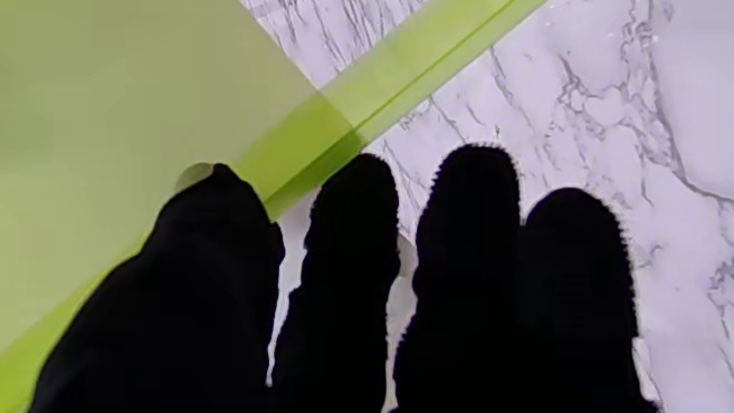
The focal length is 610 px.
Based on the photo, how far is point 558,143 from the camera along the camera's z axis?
0.33 m

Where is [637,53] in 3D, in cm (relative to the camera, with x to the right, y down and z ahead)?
(10.3, -5.9, 25.3)

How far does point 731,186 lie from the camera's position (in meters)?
0.24

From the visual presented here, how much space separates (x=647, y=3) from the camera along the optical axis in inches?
9.33

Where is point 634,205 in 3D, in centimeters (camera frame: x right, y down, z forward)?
(12.1, 0.0, 29.9)

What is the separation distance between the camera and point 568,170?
33.1 cm

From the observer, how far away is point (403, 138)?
1.673ft

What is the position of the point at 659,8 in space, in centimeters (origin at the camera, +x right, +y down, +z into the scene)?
(10.2, -7.0, 23.3)

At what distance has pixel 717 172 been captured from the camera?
247 millimetres

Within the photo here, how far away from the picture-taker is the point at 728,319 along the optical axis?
282 mm

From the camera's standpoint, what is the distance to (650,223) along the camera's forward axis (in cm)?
29.6

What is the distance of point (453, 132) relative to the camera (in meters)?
0.43
